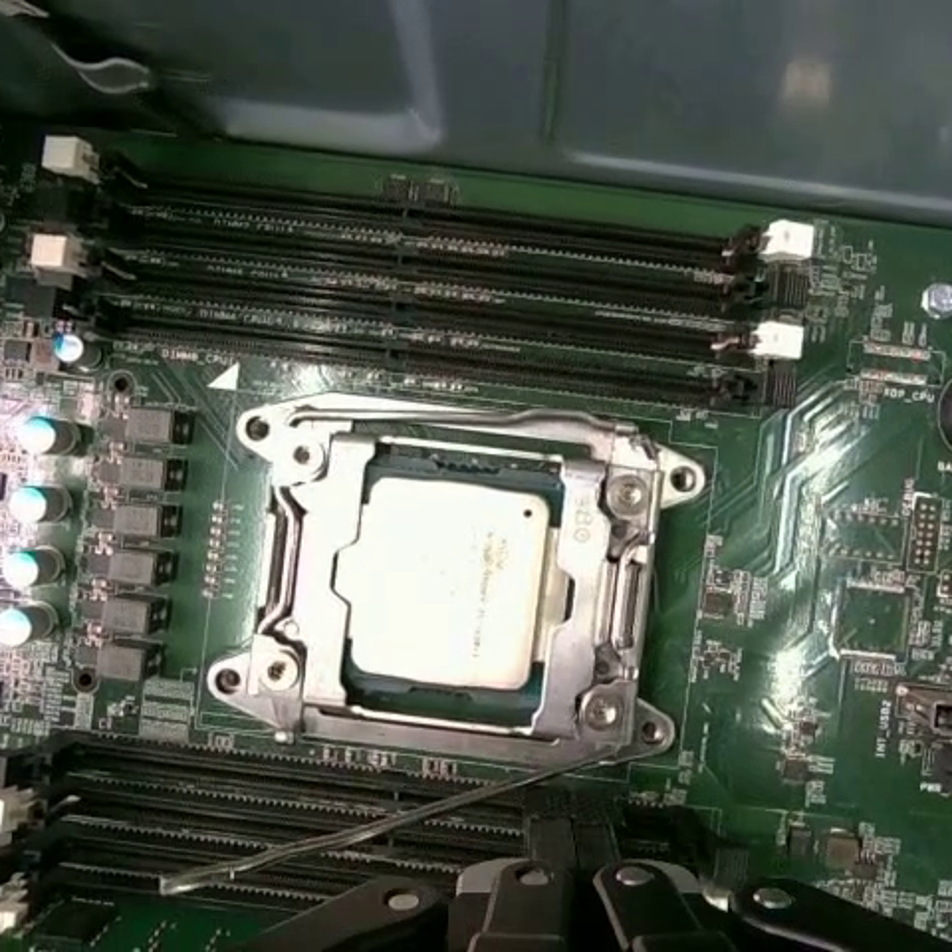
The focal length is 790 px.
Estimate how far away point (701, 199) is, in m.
0.172
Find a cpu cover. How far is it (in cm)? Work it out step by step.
Pixel: (629, 576)
Edge pixels: (264, 558), (646, 603)
Size in pixels = sqrt((646 - 264)**2 + (603 - 558)**2) = 385 px
True size ~ 8.2 cm
Depth = focal length * true size / size in pixels = 790 * 8.2 / 385 = 16.8 cm
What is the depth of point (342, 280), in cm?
17.3
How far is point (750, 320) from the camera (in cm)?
16.3
